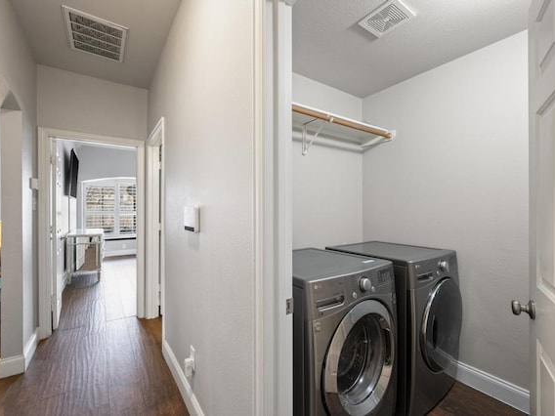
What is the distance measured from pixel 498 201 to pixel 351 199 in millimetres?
1092

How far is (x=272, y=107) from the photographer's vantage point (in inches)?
34.9

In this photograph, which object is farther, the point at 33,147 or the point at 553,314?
the point at 33,147

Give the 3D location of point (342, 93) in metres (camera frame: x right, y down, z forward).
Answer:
(0.62, -1.10, 2.55)

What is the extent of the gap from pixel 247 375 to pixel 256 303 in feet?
0.97

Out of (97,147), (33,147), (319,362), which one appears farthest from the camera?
(97,147)

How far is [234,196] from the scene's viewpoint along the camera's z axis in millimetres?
1045

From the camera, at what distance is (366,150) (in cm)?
263

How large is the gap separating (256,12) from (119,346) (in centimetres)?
271

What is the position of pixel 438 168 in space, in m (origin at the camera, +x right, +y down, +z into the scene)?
(1.27, -0.31, 2.13)

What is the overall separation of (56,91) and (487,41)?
11.7ft

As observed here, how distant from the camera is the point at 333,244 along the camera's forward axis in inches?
95.7

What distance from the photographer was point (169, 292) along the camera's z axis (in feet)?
6.63

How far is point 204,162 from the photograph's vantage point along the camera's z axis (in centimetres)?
136

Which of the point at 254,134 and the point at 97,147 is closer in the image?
the point at 254,134

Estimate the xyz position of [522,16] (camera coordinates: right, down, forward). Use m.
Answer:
(1.43, -1.12, 1.59)

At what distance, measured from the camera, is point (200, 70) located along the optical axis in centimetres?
141

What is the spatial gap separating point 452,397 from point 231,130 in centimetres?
220

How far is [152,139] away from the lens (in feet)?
8.59

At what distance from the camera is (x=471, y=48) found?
1899mm

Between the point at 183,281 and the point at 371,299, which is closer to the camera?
the point at 371,299

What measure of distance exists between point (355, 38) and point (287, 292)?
1732 mm

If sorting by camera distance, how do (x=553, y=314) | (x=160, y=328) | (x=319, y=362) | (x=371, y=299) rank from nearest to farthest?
(x=553, y=314) → (x=319, y=362) → (x=371, y=299) → (x=160, y=328)
